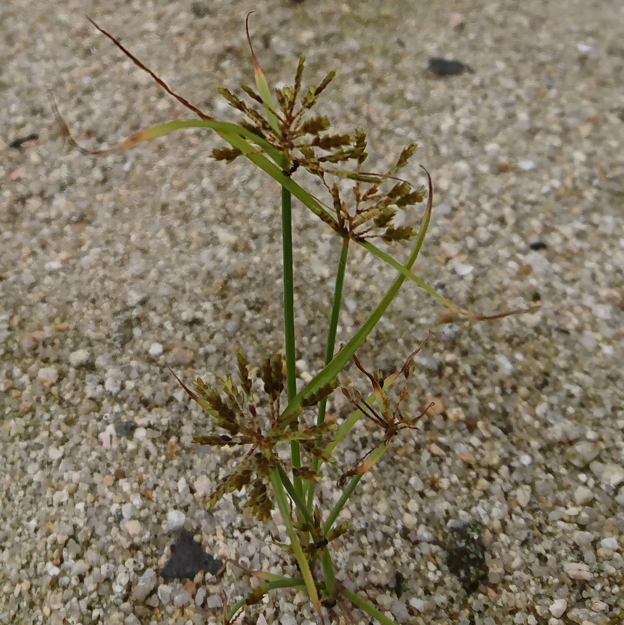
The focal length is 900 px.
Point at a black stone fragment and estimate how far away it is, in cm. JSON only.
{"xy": [466, 555], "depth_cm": 21.9}
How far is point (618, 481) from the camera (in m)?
0.232
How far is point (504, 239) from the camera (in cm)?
28.3
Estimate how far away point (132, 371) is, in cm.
25.0
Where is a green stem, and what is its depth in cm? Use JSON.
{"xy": [289, 314], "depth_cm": 16.8}
